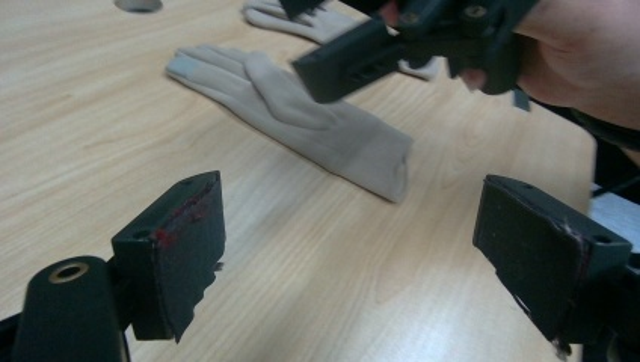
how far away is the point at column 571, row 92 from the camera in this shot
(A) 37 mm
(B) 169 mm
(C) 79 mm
(B)
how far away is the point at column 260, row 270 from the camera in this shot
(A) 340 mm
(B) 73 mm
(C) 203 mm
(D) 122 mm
(C)
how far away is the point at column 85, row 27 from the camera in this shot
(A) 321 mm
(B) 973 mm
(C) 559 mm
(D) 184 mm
(A)
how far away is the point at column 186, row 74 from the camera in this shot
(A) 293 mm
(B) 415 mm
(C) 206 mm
(A)
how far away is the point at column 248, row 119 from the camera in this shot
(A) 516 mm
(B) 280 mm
(B)
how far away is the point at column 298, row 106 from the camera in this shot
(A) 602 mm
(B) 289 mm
(B)
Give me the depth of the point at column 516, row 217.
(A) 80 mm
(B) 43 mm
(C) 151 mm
(A)
